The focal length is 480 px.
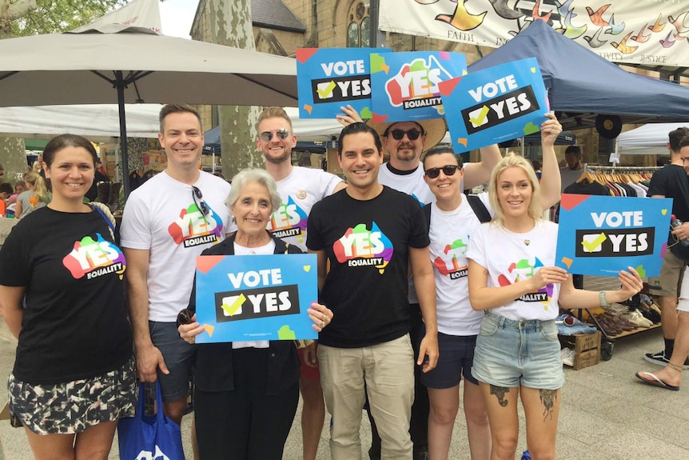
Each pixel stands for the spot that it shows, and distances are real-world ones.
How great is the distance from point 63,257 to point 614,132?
19.9 ft

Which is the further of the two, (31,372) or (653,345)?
(653,345)

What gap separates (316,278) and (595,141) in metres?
18.4

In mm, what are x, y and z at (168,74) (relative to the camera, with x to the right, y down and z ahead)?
(-1673, -1479, 4586)

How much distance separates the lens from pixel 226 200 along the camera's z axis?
230cm

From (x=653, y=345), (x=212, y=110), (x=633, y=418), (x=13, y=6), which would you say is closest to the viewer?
(x=633, y=418)

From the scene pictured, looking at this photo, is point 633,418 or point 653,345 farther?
point 653,345

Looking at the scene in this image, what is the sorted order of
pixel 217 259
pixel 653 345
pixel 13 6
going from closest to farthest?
1. pixel 217 259
2. pixel 653 345
3. pixel 13 6

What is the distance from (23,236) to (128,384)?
83 cm

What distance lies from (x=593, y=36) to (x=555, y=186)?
6781mm

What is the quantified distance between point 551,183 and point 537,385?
1.08 metres

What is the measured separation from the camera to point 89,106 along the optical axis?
24.3ft

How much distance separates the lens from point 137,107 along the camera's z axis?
7309 mm

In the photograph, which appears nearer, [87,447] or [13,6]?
[87,447]

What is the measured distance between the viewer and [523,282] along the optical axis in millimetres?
2215

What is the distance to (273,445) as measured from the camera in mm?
2293

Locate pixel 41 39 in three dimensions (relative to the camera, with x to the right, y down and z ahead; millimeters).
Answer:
(-1910, -1201, 3051)

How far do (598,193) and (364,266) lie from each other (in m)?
4.39

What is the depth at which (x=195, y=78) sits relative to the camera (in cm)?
454

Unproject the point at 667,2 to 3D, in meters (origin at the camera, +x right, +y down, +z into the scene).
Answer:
(5.73, -4.05, 8.59)

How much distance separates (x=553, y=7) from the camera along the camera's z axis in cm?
754

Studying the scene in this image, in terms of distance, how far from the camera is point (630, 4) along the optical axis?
8.21 metres

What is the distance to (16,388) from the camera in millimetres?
2123
